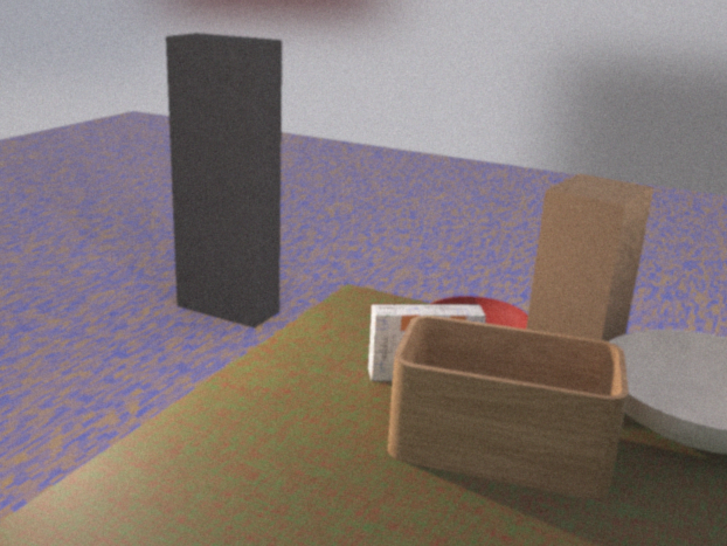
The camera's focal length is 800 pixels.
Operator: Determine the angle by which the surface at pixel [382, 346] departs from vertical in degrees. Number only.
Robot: 0
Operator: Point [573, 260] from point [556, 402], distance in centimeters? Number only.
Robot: 24
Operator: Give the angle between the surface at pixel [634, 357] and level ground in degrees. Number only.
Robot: 50
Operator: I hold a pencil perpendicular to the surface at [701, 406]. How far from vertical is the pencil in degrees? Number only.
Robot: 0
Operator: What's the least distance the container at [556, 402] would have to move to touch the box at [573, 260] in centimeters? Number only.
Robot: 10
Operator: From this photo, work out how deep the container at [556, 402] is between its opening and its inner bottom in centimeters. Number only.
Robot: 10
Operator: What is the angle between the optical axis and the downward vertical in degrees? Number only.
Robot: 69
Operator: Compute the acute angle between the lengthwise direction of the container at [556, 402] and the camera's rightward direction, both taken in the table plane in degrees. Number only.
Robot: 14
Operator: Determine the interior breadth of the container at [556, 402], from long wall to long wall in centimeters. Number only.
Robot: 11
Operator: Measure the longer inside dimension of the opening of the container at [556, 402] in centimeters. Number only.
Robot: 20
